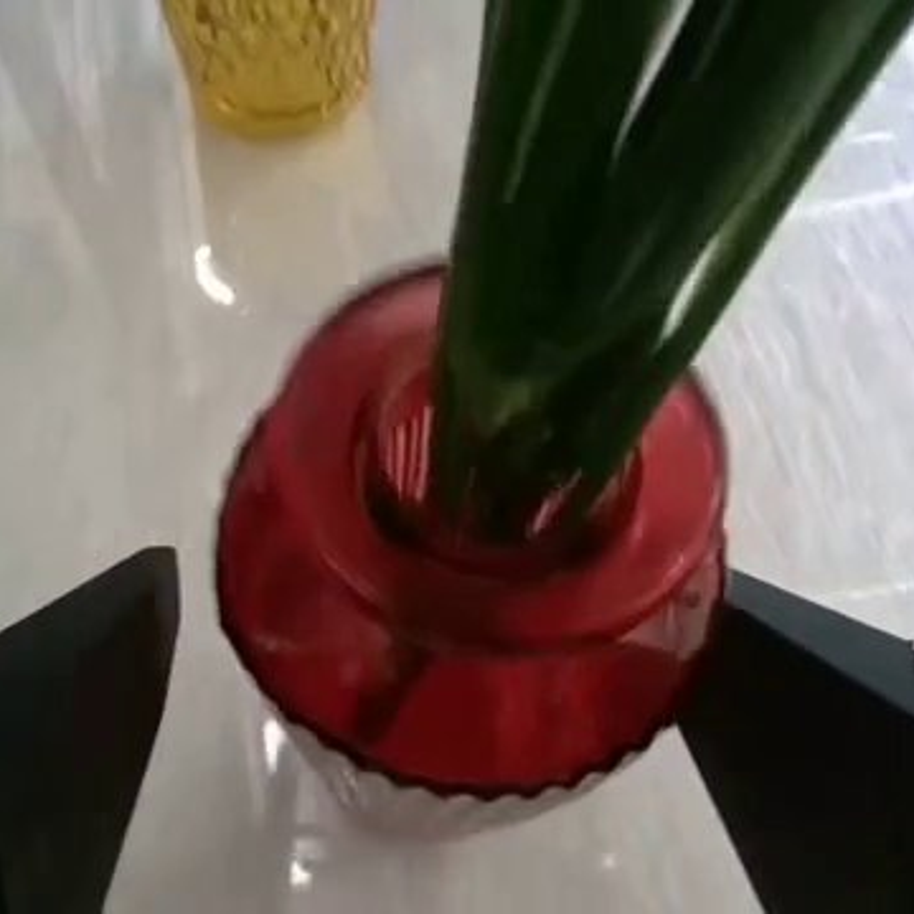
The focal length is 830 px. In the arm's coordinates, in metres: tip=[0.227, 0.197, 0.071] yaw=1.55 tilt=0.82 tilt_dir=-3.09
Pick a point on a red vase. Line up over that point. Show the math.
Red vase: pixel (473, 597)
Going straight down, the gripper lands at: (436, 592)
Offset right in the picture ≈ 0.003 m
Offset up in the picture ≈ -0.010 m
Picture right, in the arm's axes = (cos(yaw), sin(yaw)) = (cos(1.55), sin(1.55)) = (0.021, 1.000)
Picture up, in the arm's axes = (-sin(yaw), cos(yaw)) = (-1.000, 0.021)
Move = offset right * picture right + offset up * picture up = 0.003 * (0.021, 1.000) + (-0.010) * (-1.000, 0.021) = (0.010, 0.003) m
Target = tip + move = (0.227, 0.197) + (0.010, 0.003) = (0.237, 0.200) m
Length of the move = sqrt(0.010^2 + 0.003^2) = 0.010 m
Already lined up (within 0.02 m)? 0.010 < 0.02, so yes
